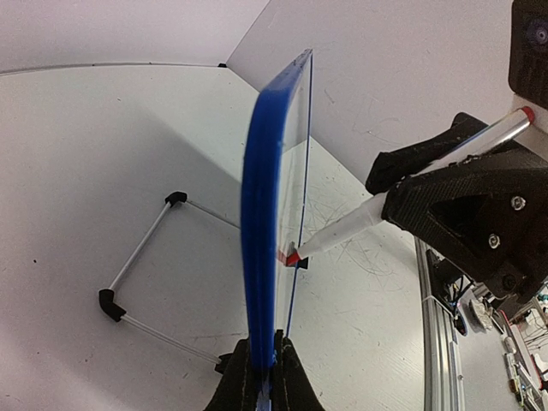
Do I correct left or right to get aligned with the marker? right
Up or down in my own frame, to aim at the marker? up
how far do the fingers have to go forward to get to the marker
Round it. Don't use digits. four centimetres
